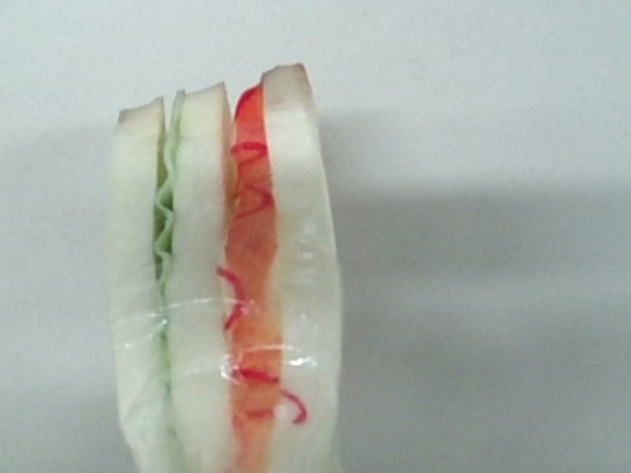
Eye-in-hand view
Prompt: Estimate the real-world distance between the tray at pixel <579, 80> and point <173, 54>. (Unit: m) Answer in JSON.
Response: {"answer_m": 0.137}

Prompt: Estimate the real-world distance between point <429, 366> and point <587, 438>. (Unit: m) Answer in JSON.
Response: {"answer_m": 0.070}

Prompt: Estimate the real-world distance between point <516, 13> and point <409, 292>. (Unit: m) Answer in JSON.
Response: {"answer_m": 0.101}

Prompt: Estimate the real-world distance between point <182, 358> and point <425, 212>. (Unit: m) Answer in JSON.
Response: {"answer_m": 0.140}

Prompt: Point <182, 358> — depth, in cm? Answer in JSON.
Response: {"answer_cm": 13.5}

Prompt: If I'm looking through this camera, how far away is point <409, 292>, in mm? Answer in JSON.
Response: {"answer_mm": 261}

